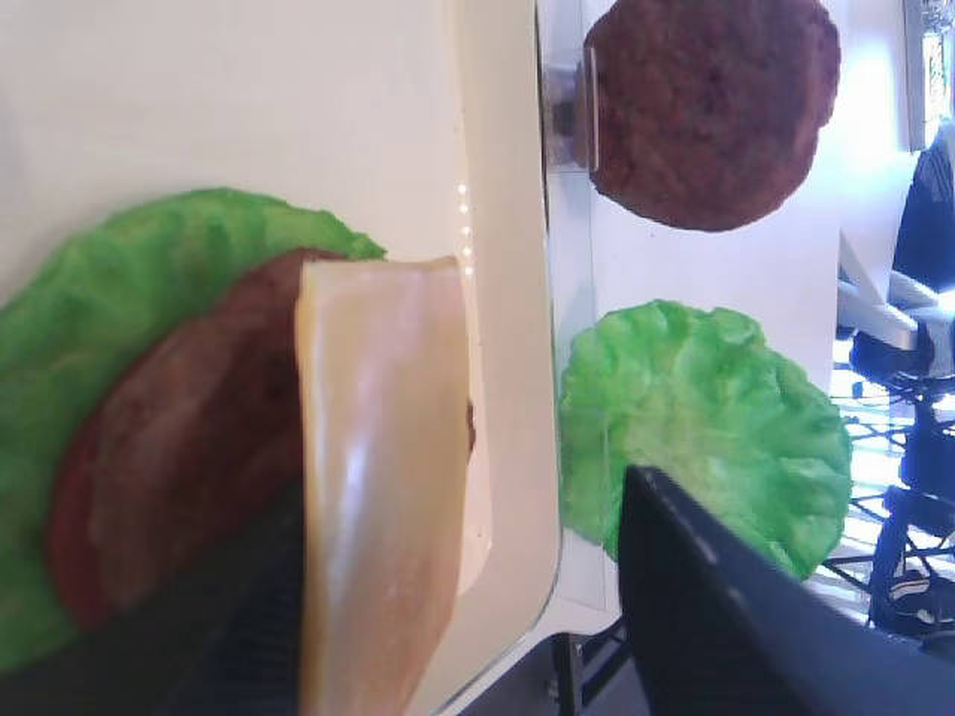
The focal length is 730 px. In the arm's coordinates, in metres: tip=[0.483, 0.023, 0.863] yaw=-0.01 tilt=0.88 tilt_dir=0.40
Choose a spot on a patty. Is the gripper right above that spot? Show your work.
Patty: at (718, 88)
Going straight down, the gripper lands at: (219, 428)
Gap right in the picture ~ 0.145 m
Gap up in the picture ~ 0.097 m
Picture right, in the arm's axes = (cos(yaw), sin(yaw)) = (cos(-0.01), sin(-0.01)) = (1.000, -0.010)
Picture up, in the arm's axes = (-sin(yaw), cos(yaw)) = (0.010, 1.000)
Move = gap right * picture right + gap up * picture up = 0.145 * (1.000, -0.010) + 0.097 * (0.010, 1.000) = (0.146, 0.096) m
New position = tip + move = (0.483, 0.023) + (0.146, 0.096) = (0.629, 0.119) m
Distance to move = sqrt(0.146**2 + 0.096**2) = 0.175 m
Lined up (within 0.02 m)? 0.175 >= 0.02, so no
